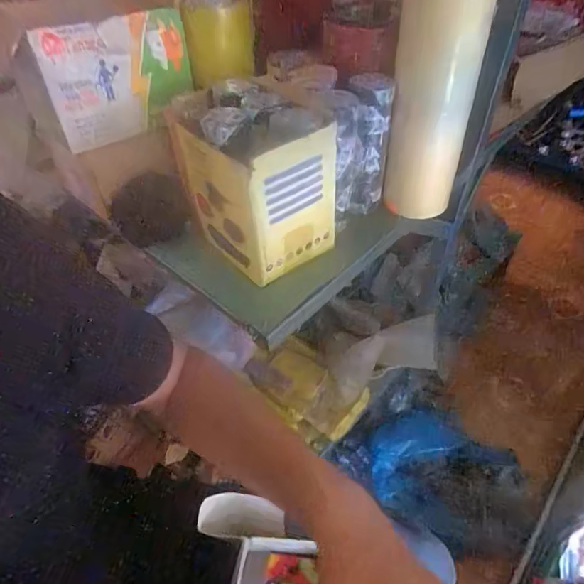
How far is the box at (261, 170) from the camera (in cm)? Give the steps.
Opposite edges: (258, 79), (258, 286)
Physical span ≈ 25.9 cm
Span in the image = 286 - 79 = 207 px
Focal length ≈ 430 px
Depth = focal length · physical span / span in the image = 430 · 25.9 / 207 = 53.8 cm
